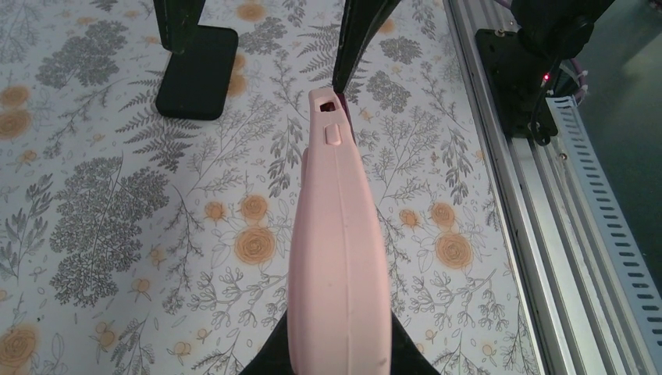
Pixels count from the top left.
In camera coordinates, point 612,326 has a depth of 0.326 m.
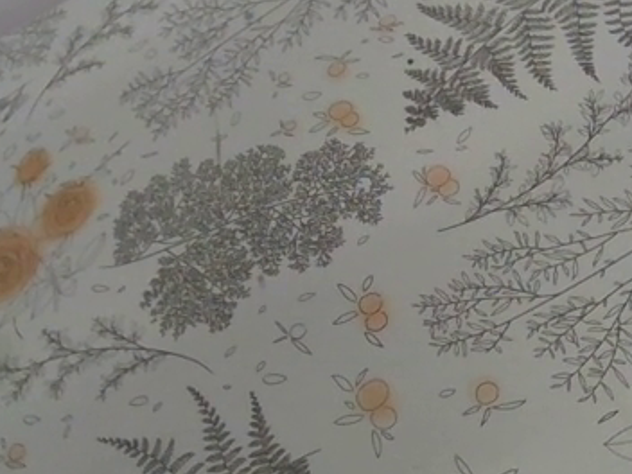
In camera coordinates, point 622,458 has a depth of 0.253 m.
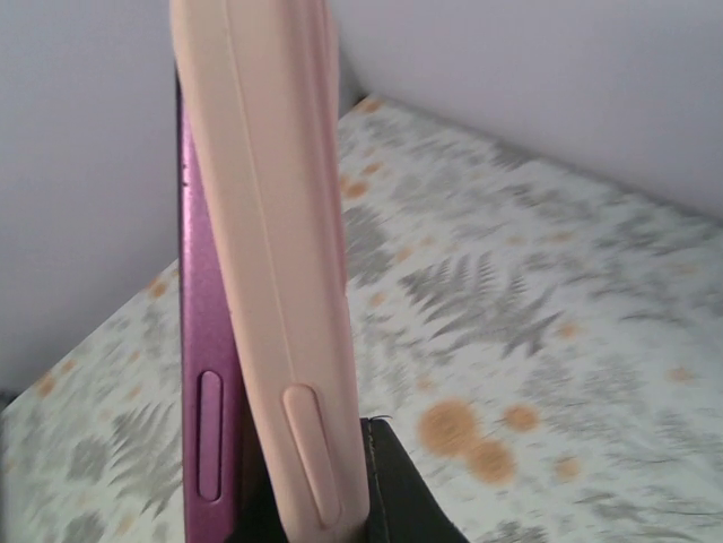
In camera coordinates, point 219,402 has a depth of 0.056 m.
